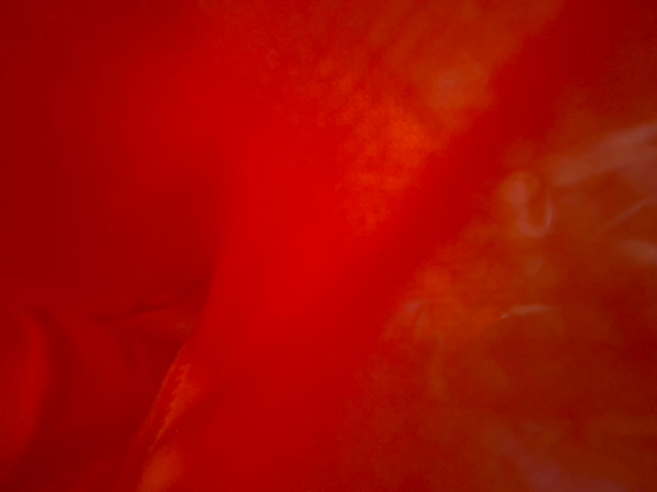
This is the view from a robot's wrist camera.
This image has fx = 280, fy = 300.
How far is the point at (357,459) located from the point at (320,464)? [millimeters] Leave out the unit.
11
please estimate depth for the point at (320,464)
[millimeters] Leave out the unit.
77
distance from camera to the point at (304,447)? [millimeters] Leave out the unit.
83
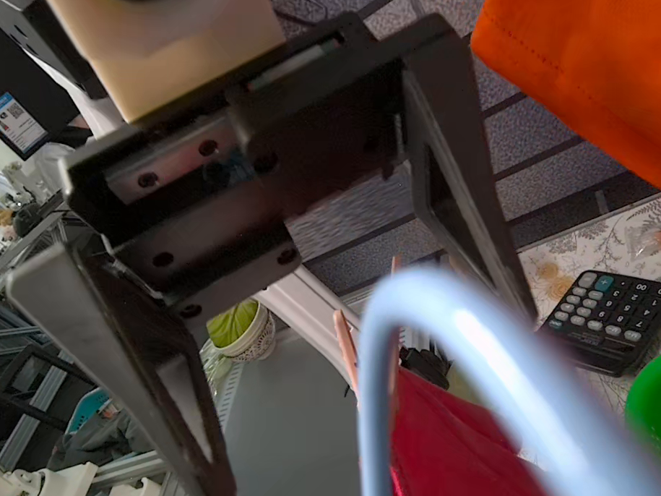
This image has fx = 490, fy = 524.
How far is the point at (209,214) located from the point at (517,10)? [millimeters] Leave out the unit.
135
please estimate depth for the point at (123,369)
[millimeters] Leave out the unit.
126
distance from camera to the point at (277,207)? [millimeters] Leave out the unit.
172
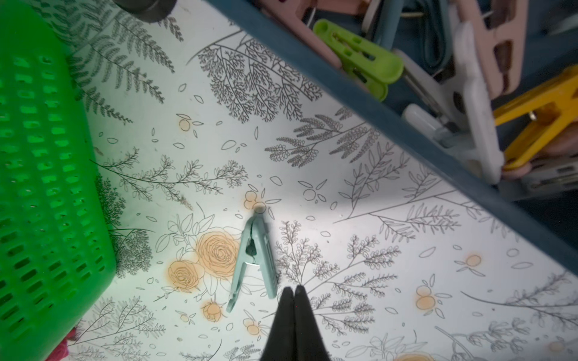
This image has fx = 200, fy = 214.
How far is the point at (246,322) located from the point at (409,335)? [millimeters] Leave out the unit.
131
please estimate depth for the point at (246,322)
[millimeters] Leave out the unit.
174
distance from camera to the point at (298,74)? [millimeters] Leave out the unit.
119
